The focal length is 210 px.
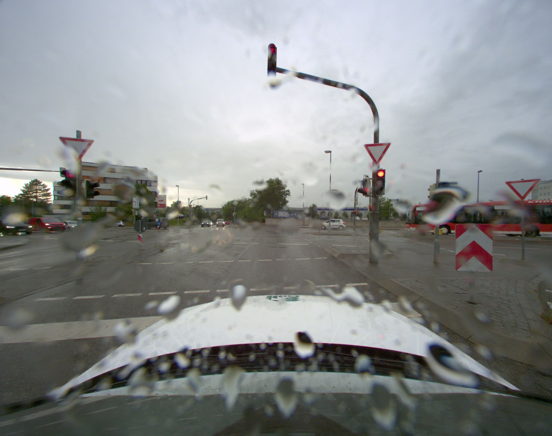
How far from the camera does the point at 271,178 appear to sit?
50079 mm

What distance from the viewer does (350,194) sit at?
720 cm

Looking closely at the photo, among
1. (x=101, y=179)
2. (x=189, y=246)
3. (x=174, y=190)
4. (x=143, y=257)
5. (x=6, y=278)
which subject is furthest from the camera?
(x=101, y=179)

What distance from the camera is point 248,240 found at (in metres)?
15.0

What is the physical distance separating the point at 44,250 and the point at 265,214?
1506 inches

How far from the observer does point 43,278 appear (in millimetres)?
5499

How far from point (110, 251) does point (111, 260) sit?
6.60 feet

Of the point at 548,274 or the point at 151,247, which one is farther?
the point at 151,247

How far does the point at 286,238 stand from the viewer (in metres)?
15.6

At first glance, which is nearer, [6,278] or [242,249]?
[6,278]

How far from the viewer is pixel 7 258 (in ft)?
29.4

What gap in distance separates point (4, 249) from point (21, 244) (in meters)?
1.85

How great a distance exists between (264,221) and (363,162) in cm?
4734

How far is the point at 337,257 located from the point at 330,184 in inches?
540

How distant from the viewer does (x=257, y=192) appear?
188 feet

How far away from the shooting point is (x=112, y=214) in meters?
58.0

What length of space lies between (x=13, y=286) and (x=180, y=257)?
4.05 meters

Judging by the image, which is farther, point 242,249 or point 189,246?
point 189,246

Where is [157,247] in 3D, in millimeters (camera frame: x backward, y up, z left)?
(-10051, -1467, 5951)

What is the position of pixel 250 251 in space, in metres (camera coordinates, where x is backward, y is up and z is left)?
(-9.25, -1.54, 1.32)

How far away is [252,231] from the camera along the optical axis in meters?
25.3

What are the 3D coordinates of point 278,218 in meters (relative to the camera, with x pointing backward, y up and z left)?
(-50.15, -0.34, 0.38)

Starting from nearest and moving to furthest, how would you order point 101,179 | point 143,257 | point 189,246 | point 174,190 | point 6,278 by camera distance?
1. point 6,278
2. point 143,257
3. point 189,246
4. point 174,190
5. point 101,179
